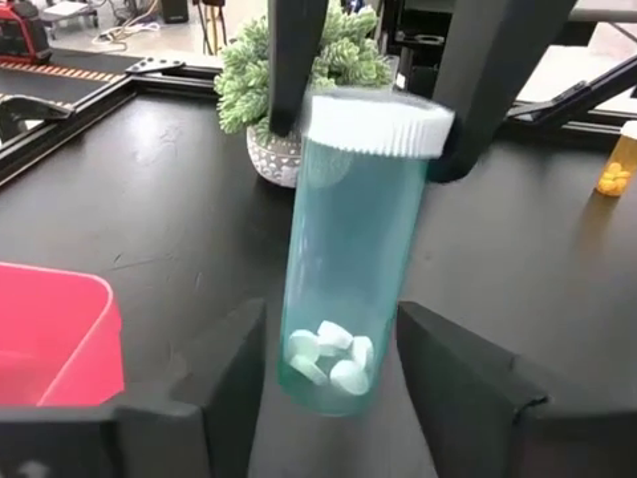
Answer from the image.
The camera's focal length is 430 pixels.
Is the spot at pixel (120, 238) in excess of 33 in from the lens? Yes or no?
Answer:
no
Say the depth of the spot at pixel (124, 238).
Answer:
13 in
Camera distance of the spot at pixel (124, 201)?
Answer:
15 in
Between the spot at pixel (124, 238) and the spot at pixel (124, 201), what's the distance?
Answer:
2 in
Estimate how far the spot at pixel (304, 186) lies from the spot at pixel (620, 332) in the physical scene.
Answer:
12 in
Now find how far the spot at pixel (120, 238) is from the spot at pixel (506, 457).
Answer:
13 in
